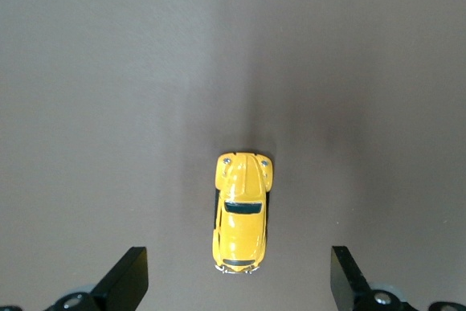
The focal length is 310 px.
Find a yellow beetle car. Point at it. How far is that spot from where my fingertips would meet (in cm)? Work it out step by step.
Where the fingertips would meet: pixel (240, 252), depth: about 16.4 cm
Yellow beetle car: pixel (243, 182), depth: about 24.6 cm
Ahead = object depth - fingertip depth = 24.6 - 16.4 = 8.2 cm
Right of the fingertips: about -0.2 cm
Down from the fingertips: about -2.4 cm
Total distance = sqrt(ahead^2 + right^2 + down^2) = sqrt(8.2^2 + (-0.2)^2 + (-2.4)^2) = 8.5 cm
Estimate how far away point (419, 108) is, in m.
0.275
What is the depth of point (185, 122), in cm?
25.9
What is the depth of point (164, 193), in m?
0.269
